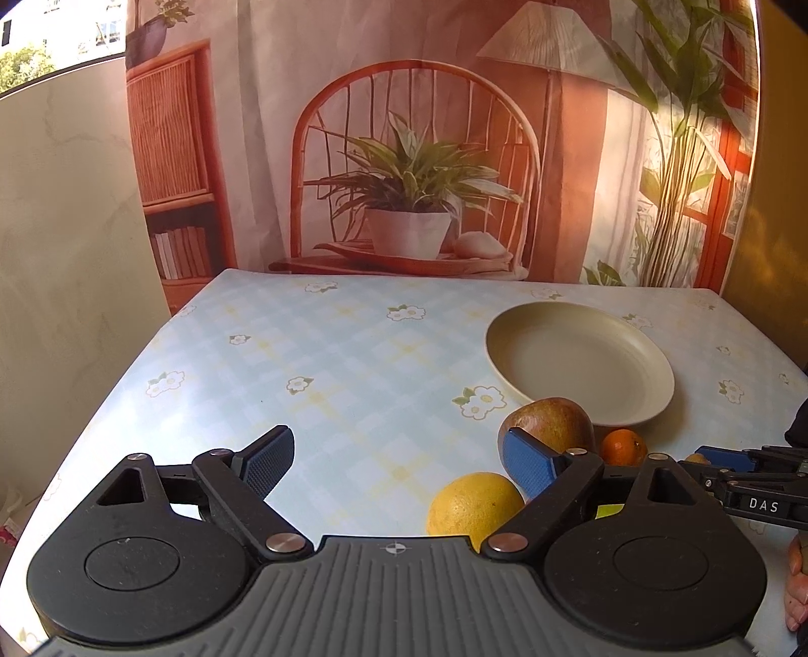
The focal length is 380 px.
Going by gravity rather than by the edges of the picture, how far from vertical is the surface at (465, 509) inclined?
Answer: 80°
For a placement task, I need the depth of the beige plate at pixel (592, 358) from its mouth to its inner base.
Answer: 2 centimeters
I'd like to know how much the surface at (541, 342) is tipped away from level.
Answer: 4°
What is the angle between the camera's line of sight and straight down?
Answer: 58°
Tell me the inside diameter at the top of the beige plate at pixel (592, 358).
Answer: 18 centimeters
